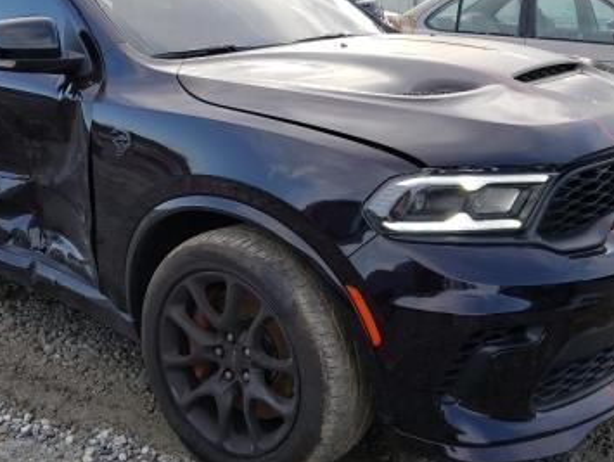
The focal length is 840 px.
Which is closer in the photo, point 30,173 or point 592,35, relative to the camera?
point 30,173

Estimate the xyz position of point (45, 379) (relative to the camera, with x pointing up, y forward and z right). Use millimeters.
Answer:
(-608, 3364, -1062)

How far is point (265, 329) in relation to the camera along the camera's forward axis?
254 centimetres

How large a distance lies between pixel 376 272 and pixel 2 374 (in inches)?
75.3

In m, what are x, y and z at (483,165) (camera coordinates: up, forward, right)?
(0.17, 2.24, 0.45)

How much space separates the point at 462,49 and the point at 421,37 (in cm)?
36

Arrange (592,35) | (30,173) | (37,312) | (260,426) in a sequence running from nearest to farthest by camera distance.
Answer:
1. (260,426)
2. (30,173)
3. (37,312)
4. (592,35)

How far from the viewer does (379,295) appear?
224 centimetres

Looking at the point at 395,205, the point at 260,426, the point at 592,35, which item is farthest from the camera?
the point at 592,35

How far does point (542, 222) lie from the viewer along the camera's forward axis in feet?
7.46

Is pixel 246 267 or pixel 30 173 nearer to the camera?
pixel 246 267

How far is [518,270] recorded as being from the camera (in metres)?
2.20

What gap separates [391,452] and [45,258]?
4.80 ft

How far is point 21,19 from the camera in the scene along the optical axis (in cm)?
276

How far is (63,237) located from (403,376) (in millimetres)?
1453

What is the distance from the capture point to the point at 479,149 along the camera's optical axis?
7.43ft

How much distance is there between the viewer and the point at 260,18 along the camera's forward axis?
337 cm

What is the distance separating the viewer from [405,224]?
2232 mm

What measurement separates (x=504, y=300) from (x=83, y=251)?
155 cm

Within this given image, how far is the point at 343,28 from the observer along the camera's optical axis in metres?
3.60

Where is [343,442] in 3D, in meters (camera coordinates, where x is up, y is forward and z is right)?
(-0.60, 2.46, 0.10)

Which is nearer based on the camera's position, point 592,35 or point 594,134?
point 594,134

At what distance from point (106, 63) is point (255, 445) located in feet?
4.48
